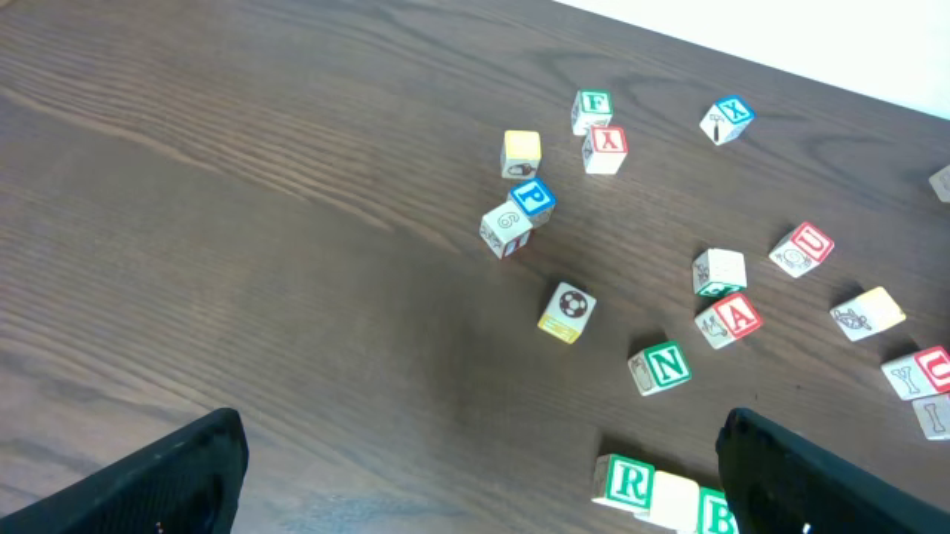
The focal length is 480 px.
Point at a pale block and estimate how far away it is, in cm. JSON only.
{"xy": [717, 266], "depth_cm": 38.2}
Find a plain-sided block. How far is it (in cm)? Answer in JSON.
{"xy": [869, 313], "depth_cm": 37.7}
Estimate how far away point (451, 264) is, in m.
0.395
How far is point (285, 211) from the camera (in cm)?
40.3
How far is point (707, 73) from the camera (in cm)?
52.2
